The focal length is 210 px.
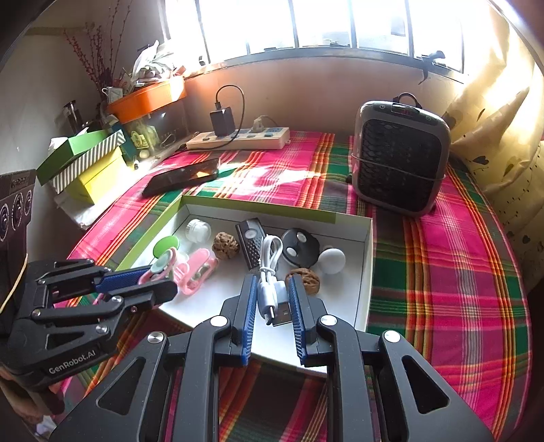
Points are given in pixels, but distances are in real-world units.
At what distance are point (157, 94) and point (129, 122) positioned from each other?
0.158 m

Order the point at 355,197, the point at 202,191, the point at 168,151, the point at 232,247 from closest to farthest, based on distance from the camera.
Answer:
the point at 232,247 < the point at 355,197 < the point at 202,191 < the point at 168,151

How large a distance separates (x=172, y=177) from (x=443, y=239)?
1.508 feet

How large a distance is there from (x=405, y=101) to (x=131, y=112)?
28.21 inches

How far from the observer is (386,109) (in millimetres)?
172

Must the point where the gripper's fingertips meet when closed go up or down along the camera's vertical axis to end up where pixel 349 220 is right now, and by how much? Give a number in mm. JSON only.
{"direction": "up", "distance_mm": 44}

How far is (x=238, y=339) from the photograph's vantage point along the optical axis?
0.238 ft

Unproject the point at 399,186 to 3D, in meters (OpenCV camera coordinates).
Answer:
(0.151, -0.048, 0.207)

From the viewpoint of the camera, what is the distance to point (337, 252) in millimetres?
181

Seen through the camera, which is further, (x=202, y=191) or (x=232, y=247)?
(x=202, y=191)

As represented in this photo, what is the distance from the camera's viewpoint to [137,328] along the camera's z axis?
6.73 inches

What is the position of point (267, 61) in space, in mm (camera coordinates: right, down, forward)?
(-8, -432, 415)

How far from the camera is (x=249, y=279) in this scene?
115 millimetres

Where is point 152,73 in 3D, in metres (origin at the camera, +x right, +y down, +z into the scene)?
(-0.316, -0.413, 0.378)

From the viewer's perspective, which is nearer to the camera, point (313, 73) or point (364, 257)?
point (364, 257)

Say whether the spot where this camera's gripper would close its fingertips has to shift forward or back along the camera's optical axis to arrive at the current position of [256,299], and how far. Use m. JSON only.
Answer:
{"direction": "back", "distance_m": 0.023}

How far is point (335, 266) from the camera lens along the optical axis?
18.2 cm

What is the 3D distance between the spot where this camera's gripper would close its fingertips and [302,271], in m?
0.050

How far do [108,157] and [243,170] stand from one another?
1.271 ft

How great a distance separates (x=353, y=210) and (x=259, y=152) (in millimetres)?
246

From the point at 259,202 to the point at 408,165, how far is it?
174 mm

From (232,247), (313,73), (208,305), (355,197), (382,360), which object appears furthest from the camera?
(313,73)

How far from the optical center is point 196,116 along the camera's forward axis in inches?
23.86

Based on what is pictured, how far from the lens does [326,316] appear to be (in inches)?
3.19

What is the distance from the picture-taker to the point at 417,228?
8.49 inches

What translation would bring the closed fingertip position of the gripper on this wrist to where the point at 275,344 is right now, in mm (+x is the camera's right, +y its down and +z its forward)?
(3, 58, 23)

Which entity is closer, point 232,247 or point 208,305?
point 208,305
